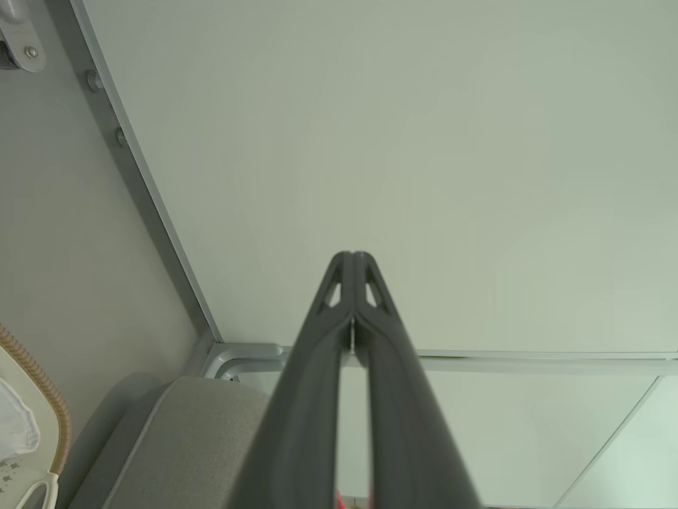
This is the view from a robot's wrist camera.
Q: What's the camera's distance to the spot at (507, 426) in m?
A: 1.033 m.
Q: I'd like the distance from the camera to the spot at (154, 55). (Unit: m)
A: 0.508 m.
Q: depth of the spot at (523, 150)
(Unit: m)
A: 0.526 m.
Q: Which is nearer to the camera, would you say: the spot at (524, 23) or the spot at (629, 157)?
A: The spot at (524, 23).
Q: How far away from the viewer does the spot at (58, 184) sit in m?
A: 0.536 m.
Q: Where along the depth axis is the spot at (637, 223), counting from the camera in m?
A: 0.574 m.
